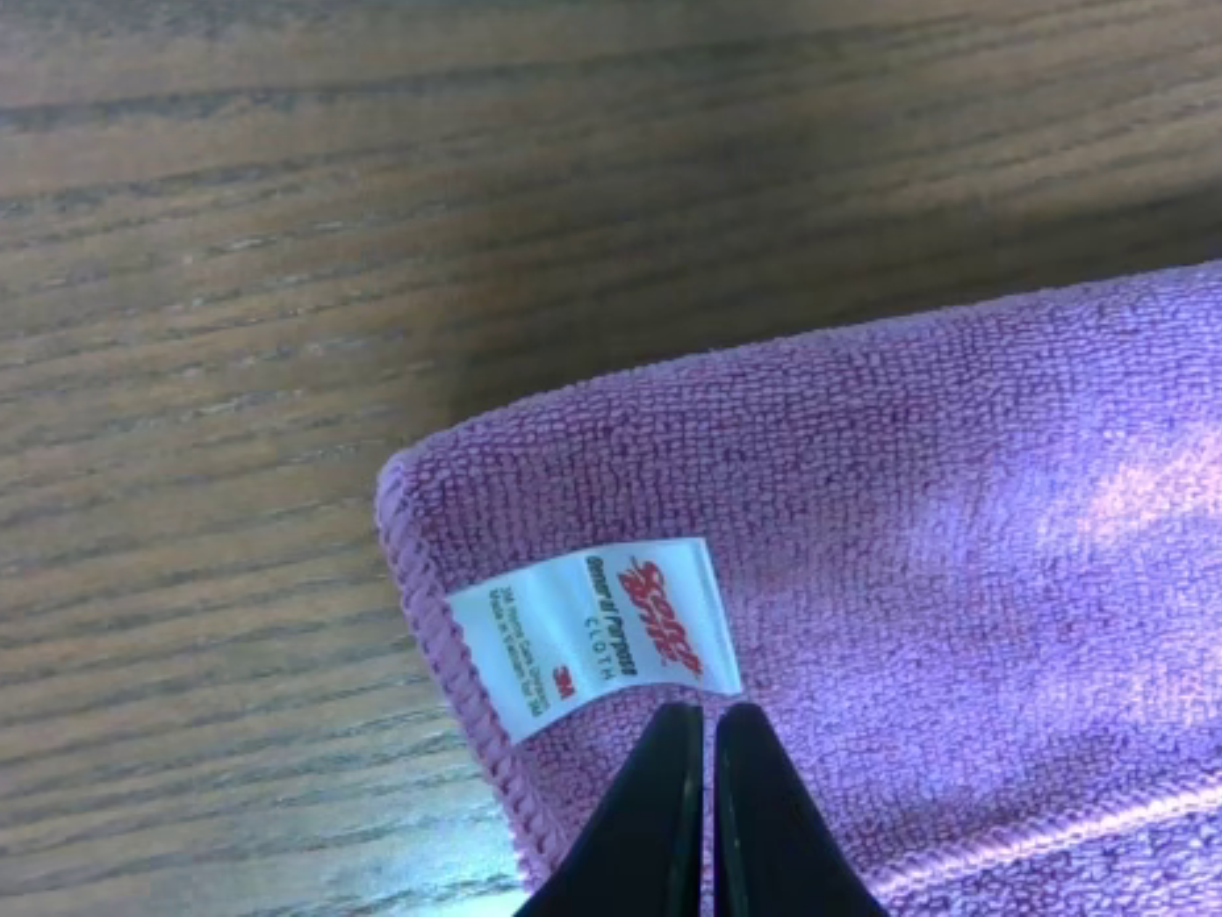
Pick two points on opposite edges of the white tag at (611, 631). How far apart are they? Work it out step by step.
Physical size ~ 3.3 cm
Endpoints: (476, 662), (720, 607)
Size in the image = sqrt((720 - 476)**2 + (662 - 607)**2) = 250 px
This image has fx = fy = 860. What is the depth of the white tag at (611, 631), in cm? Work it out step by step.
Distance from the camera = focal length * physical size / size in the image = 860 * 3.3 / 250 = 11.4 cm
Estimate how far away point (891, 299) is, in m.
0.14
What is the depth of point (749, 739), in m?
0.08
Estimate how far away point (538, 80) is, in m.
0.14
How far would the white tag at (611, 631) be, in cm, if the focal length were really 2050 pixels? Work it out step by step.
Distance from the camera = focal length * physical size / size in the image = 2050 * 3.3 / 250 = 27.1 cm
